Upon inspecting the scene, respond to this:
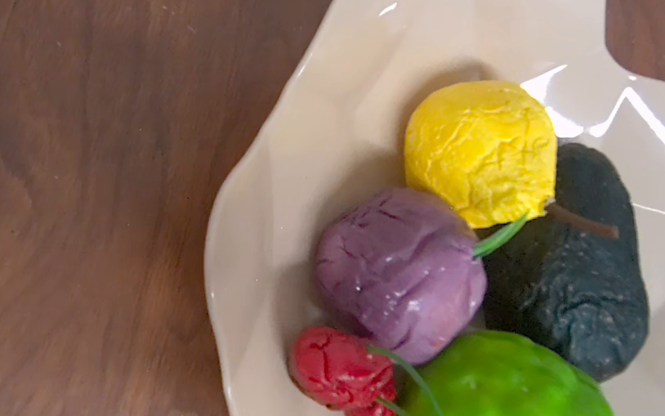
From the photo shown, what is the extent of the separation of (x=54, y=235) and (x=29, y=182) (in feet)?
0.064

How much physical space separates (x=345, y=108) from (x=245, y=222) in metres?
0.069

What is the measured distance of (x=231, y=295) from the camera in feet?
0.506

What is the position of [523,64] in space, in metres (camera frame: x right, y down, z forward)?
(0.078, -0.056, 0.252)

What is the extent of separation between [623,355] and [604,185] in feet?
0.203

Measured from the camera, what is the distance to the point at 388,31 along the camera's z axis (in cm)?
20.4

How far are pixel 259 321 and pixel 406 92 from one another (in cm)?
11.0

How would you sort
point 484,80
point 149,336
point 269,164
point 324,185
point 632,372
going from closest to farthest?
point 269,164 → point 149,336 → point 324,185 → point 484,80 → point 632,372

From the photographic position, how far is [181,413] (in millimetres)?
199

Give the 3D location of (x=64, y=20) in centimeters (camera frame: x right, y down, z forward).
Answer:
(-10.0, -6.5, 19.2)

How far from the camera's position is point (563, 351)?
0.232 metres

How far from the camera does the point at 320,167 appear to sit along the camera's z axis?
0.697 ft

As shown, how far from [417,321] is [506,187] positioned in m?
0.056

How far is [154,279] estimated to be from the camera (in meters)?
0.199

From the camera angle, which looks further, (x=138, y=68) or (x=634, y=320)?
(x=634, y=320)

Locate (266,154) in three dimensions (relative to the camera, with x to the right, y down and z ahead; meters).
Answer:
(-0.022, -0.015, 0.172)

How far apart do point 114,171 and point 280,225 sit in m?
0.065

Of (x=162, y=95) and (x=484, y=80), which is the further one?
(x=484, y=80)

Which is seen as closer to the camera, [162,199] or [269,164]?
[269,164]

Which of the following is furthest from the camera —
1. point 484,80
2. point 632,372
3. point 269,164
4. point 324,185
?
point 632,372

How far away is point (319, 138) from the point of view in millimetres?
204

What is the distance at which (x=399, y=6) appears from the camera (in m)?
0.200

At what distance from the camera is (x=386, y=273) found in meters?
0.189
